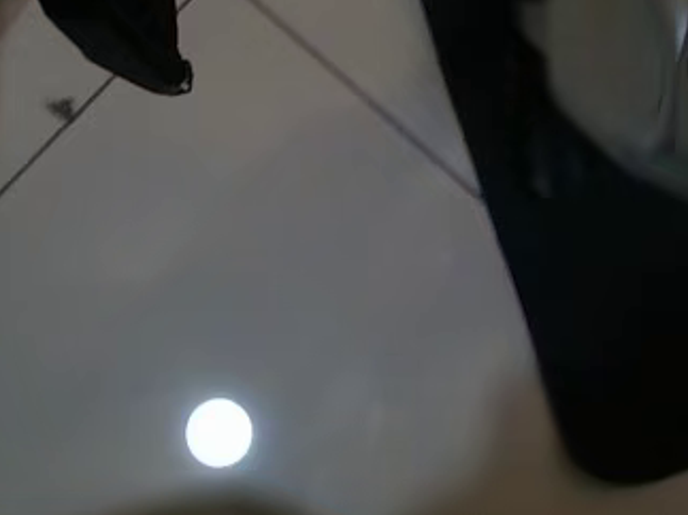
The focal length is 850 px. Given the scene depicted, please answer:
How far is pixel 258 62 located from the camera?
0.65 metres

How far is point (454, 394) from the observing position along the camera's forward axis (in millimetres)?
647

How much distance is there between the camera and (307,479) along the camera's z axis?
25.61 inches

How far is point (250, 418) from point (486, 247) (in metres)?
0.22

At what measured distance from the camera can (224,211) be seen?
0.65 m

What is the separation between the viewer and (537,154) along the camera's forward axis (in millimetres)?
642

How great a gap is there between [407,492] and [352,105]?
11.63 inches

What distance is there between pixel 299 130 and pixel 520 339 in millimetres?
232

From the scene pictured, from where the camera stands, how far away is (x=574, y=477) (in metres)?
0.65

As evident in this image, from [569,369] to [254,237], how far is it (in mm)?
259

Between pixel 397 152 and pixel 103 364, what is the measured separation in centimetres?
27.5

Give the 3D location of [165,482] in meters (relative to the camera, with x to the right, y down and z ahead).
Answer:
(-0.133, 0.167, 0.653)

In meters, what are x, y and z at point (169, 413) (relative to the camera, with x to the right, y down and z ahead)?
(-0.131, 0.116, 0.652)

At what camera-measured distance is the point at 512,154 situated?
0.65 metres

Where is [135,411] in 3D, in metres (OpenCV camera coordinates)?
(-0.156, 0.115, 0.652)

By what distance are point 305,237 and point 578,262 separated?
0.21m

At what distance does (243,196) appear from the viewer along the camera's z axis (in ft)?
2.13

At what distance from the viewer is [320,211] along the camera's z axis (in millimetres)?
648
